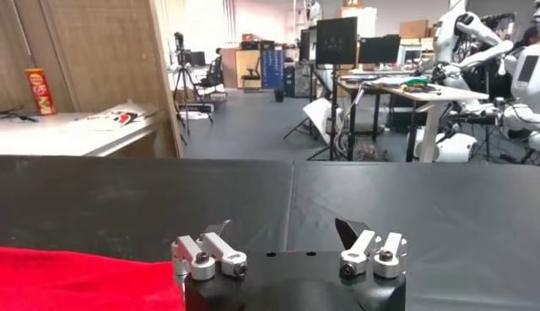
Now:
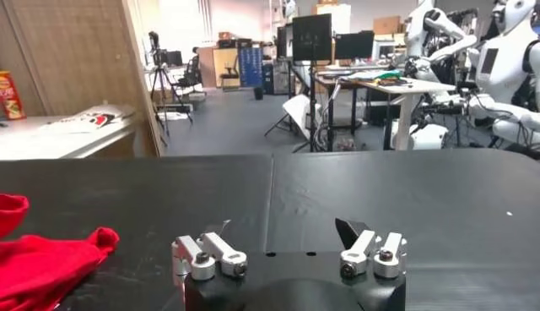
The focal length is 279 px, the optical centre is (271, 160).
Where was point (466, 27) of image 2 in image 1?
[501, 32]
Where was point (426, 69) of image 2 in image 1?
[455, 76]
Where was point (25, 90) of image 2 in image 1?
[57, 86]
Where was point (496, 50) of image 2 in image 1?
[536, 57]
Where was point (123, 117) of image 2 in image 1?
[146, 116]
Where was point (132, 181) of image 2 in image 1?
[151, 182]
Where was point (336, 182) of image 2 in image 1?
[359, 195]
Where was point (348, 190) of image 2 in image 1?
[373, 204]
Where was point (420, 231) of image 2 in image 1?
[453, 256]
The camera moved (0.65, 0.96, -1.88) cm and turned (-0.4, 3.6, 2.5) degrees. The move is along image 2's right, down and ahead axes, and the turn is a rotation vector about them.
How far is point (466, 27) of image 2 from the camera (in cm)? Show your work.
Match in image 1: (501, 32)
Lens distortion: small
With the camera's turn undone = (501, 32) rotated by (0.4, -3.6, -2.5) degrees = (468, 27)
Shift in x = 468 - 466 = 2 px, too small to triangulate
Depth by eye: about 256.5 cm
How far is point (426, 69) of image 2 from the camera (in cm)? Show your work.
Match in image 1: (455, 76)
Lens distortion: small
With the camera's turn undone = (455, 76) rotated by (0.4, -3.6, -2.5) degrees = (428, 70)
Shift in x = 428 - 426 = 2 px, too small to triangulate
Depth by eye: about 231.3 cm
